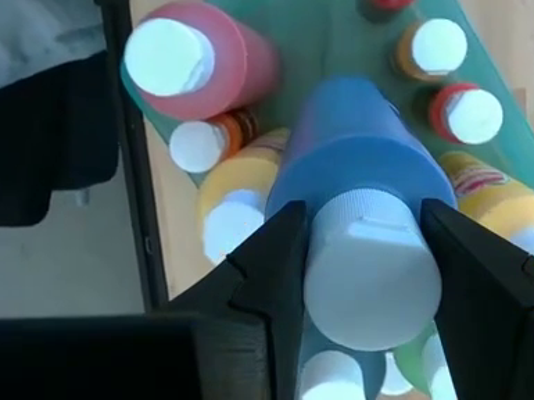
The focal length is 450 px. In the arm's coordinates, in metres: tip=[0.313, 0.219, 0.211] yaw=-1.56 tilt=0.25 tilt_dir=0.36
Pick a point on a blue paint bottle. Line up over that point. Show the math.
Blue paint bottle: at (362, 171)
Spot straight below the gripper: (374, 222)
Error right in the image ≈ -0.003 m
Error up in the image ≈ 0.013 m
Image right, in the arm's axes = (cos(yaw), sin(yaw)) = (cos(-1.56), sin(-1.56)) = (0.011, -1.000)
Image up, in the arm's axes = (-sin(yaw), cos(yaw)) = (1.000, 0.011)
Move = error right × image right + error up × image up = -0.003 × (0.011, -1.000) + 0.013 × (1.000, 0.011) = (0.013, 0.003) m
Target = tip + move = (0.313, 0.219) + (0.013, 0.003) = (0.326, 0.222) m
Distance to move = √(0.013² + 0.003²) = 0.013 m
Lined up before the move (within 0.02 m)? 0.013 < 0.02, so yes
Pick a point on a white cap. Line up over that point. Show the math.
White cap: at (371, 267)
Spot straight below the gripper: (374, 222)
Error right in the image ≈ -0.001 m
Error up in the image ≈ -0.002 m
Image right, in the arm's axes = (cos(yaw), sin(yaw)) = (cos(-1.56), sin(-1.56)) = (0.011, -1.000)
Image up, in the arm's axes = (-sin(yaw), cos(yaw)) = (1.000, 0.011)
Move = error right × image right + error up × image up = -0.001 × (0.011, -1.000) + (-0.002) × (1.000, 0.011) = (-0.002, 0.001) m
Target = tip + move = (0.313, 0.219) + (-0.002, 0.001) = (0.311, 0.220) m
Distance to move = √((-0.002)² + 0.001²) = 0.002 m
Lined up before the move (within 0.02 m)? 0.002 < 0.02, so yes
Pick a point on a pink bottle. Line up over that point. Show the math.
Pink bottle: at (201, 61)
Spot straight below the gripper: (374, 222)
Error right in the image ≈ -0.063 m
Error up in the image ≈ 0.042 m
Image right, in the arm's axes = (cos(yaw), sin(yaw)) = (cos(-1.56), sin(-1.56)) = (0.011, -1.000)
Image up, in the arm's axes = (-sin(yaw), cos(yaw)) = (1.000, 0.011)
Move = error right × image right + error up × image up = -0.063 × (0.011, -1.000) + 0.042 × (1.000, 0.011) = (0.041, 0.063) m
Target = tip + move = (0.313, 0.219) + (0.041, 0.063) = (0.354, 0.282) m
Distance to move = √(0.041² + 0.063²) = 0.075 m
Lined up before the move (within 0.02 m)? 0.075 ≥ 0.02, so no
